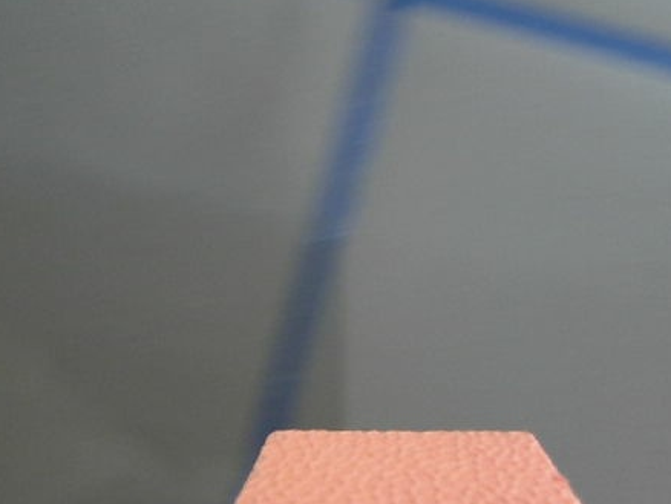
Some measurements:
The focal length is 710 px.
Compute the norm of the vector from the surface at (507, 114) to the surface at (392, 302).
(1) 35 cm (2) 16 cm (3) 75 cm (4) 7 cm
Answer: (4) 7 cm
How far does the camera sit from the surface at (392, 302)?
(1) 11 cm (2) 8 cm (3) 23 cm (4) 16 cm
Answer: (3) 23 cm
Calculate the distance from the surface at (328, 320) to the surface at (429, 288).
(1) 3 cm (2) 7 cm (3) 14 cm (4) 2 cm
Answer: (1) 3 cm
depth of the surface at (507, 114)
(1) 24 cm (2) 6 cm (3) 12 cm
Answer: (1) 24 cm
